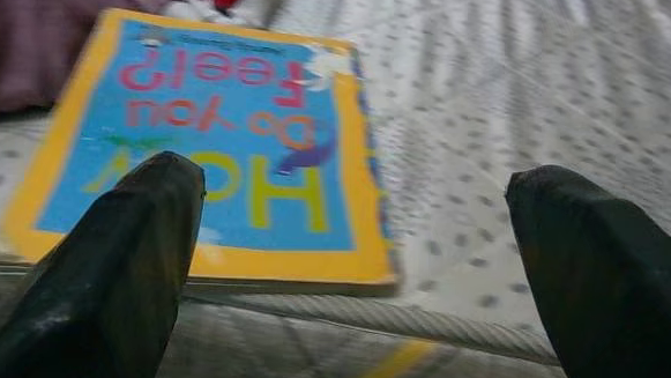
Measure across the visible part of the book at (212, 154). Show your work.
True size ≈ 16.5 cm
Opposite edges: (47, 133), (378, 177)
Apparent size = √((378 − 47)² + (177 − 133)²) = 334 px
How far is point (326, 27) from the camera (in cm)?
36.4
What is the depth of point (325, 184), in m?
0.237
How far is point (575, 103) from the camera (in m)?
0.317
